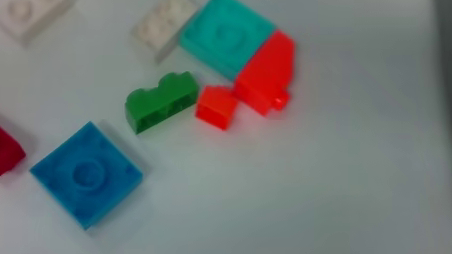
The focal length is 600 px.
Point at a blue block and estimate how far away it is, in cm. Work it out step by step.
Location: (87, 174)
Edge pixels: (61, 146), (116, 204)
Size in pixels = √((116 − 61)² + (204 − 146)²) = 80 px
Physical size ≈ 3.3 cm
Distance = focal length × physical size / size in pixels = 600 × 3.3 / 80 = 24.8 cm
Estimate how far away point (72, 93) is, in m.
0.264
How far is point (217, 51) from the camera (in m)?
0.268
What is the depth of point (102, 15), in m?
0.278
